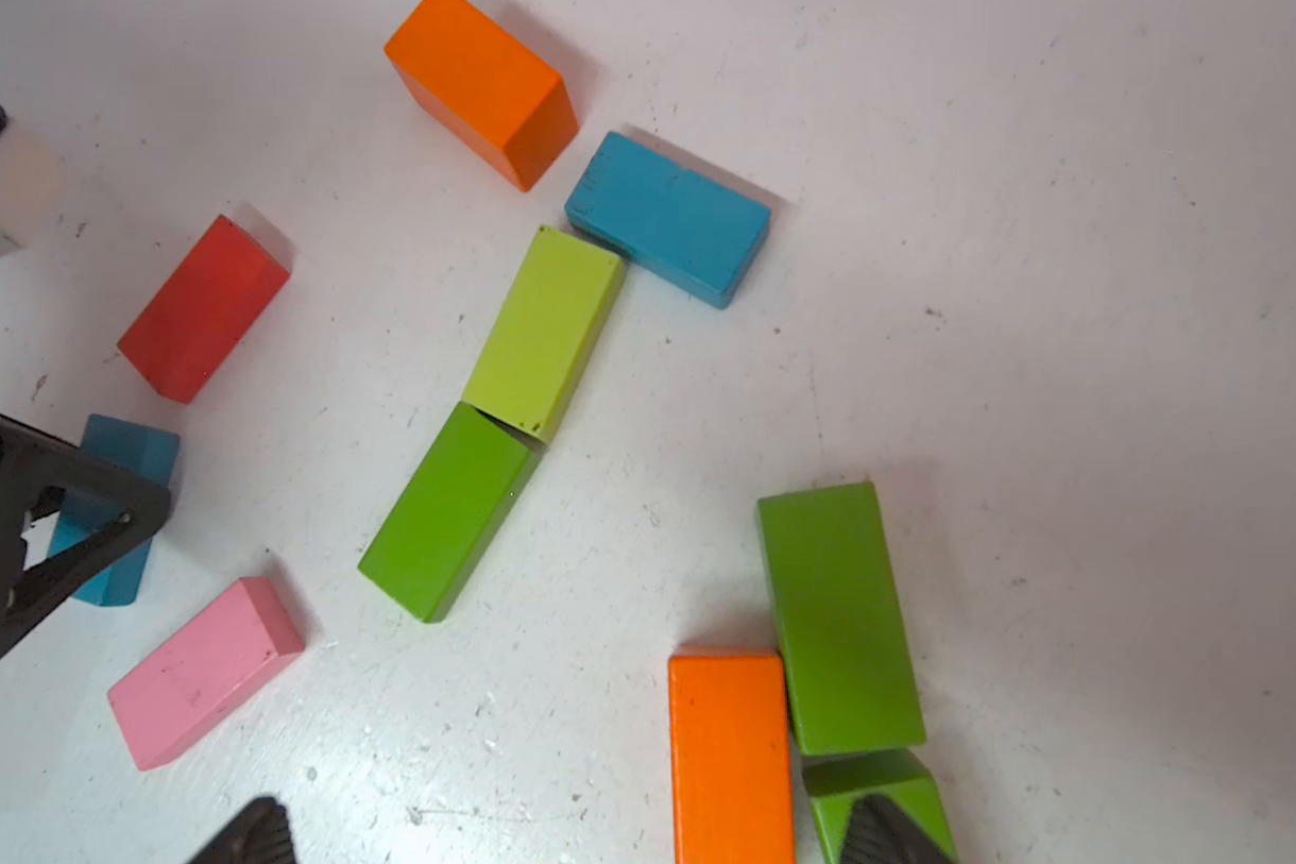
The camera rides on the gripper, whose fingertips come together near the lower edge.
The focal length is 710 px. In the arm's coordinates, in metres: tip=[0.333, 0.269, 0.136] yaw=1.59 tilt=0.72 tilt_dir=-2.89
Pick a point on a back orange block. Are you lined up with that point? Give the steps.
Back orange block: pixel (728, 689)
Where the gripper would land, going straight down: (662, 715)
Error right in the image ≈ 0.019 m
Error up in the image ≈ 0.010 m
Image right, in the arm's axes = (cos(yaw), sin(yaw)) = (cos(1.59), sin(1.59)) = (-0.019, 1.000)
Image up, in the arm's axes = (-sin(yaw), cos(yaw)) = (-1.000, -0.019)
Move = error right · image right + error up · image up = 0.019 · (-0.019, 1.000) + 0.010 · (-1.000, -0.019) = (-0.010, 0.019) m
New position = tip + move = (0.333, 0.269) + (-0.010, 0.019) = (0.323, 0.288) m
Distance to move = √((-0.010)² + 0.019²) = 0.021 m
Lined up (within 0.02 m)? 0.021 ≥ 0.02, so no
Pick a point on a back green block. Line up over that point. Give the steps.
Back green block: pixel (840, 631)
Where the gripper would land, going straight down: (662, 715)
Error right in the image ≈ 0.047 m
Error up in the image ≈ 0.023 m
Image right, in the arm's axes = (cos(yaw), sin(yaw)) = (cos(1.59), sin(1.59)) = (-0.019, 1.000)
Image up, in the arm's axes = (-sin(yaw), cos(yaw)) = (-1.000, -0.019)
Move = error right · image right + error up · image up = 0.047 · (-0.019, 1.000) + 0.023 · (-1.000, -0.019) = (-0.024, 0.047) m
New position = tip + move = (0.333, 0.269) + (-0.024, 0.047) = (0.309, 0.316) m
Distance to move = √((-0.024)² + 0.047²) = 0.053 m
Lined up to begin with (within 0.02 m)? 0.053 ≥ 0.02, so no
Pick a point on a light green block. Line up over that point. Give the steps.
Light green block: pixel (564, 290)
Where the gripper would land, going straight down: (662, 715)
Error right in the image ≈ -0.028 m
Error up in the image ≈ 0.120 m
Image right, in the arm's axes = (cos(yaw), sin(yaw)) = (cos(1.59), sin(1.59)) = (-0.019, 1.000)
Image up, in the arm's axes = (-sin(yaw), cos(yaw)) = (-1.000, -0.019)
Move = error right · image right + error up · image up = -0.028 · (-0.019, 1.000) + 0.120 · (-1.000, -0.019) = (-0.119, -0.030) m
New position = tip + move = (0.333, 0.269) + (-0.119, -0.030) = (0.214, 0.239) m
Distance to move = √((-0.119)² + (-0.030)²) = 0.123 m
Lined up to begin with (within 0.02 m)? 0.123 ≥ 0.02, so no
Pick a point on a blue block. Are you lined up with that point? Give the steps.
Blue block: pixel (649, 206)
Where the gripper would land, going straight down: (662, 715)
Error right in the image ≈ 0.001 m
Error up in the image ≈ 0.144 m
Image right, in the arm's axes = (cos(yaw), sin(yaw)) = (cos(1.59), sin(1.59)) = (-0.019, 1.000)
Image up, in the arm's axes = (-sin(yaw), cos(yaw)) = (-1.000, -0.019)
Move = error right · image right + error up · image up = 0.001 · (-0.019, 1.000) + 0.144 · (-1.000, -0.019) = (-0.144, -0.002) m
New position = tip + move = (0.333, 0.269) + (-0.144, -0.002) = (0.189, 0.267) m
Distance to move = √((-0.144)² + (-0.002)²) = 0.144 m
Lined up (within 0.02 m)? 0.144 ≥ 0.02, so no
